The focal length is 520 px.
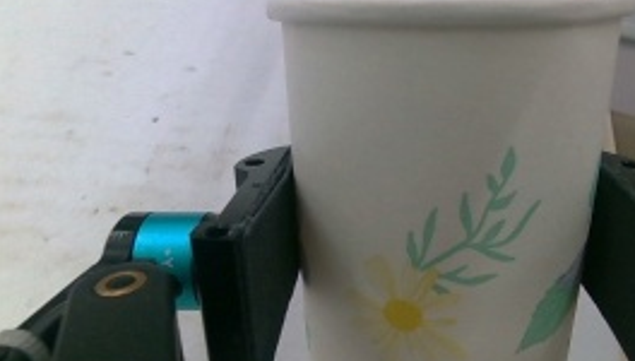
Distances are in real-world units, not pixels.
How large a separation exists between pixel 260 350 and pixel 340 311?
0.015m

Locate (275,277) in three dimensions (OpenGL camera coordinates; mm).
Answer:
(-7, -16, -88)

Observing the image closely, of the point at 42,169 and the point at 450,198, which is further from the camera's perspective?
the point at 42,169

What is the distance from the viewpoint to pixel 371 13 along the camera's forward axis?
0.069 meters

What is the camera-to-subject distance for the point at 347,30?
0.072 meters

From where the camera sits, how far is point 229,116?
0.241 meters

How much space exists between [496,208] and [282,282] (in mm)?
39

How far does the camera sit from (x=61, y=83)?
25.5 cm

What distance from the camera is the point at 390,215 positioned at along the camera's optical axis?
7.8 centimetres

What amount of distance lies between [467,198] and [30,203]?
200 mm

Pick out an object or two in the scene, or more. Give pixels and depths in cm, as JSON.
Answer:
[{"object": "flower-printed paper cup", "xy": [446, 241], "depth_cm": 7.7}]

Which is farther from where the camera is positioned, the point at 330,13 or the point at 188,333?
the point at 188,333

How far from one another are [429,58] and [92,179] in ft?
0.626

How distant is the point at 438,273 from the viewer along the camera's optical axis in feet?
0.259

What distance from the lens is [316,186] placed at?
8.6 cm

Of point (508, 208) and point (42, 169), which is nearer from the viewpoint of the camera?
point (508, 208)

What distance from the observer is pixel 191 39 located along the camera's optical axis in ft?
0.876

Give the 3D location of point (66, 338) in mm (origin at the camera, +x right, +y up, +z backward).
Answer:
(-28, -18, -63)
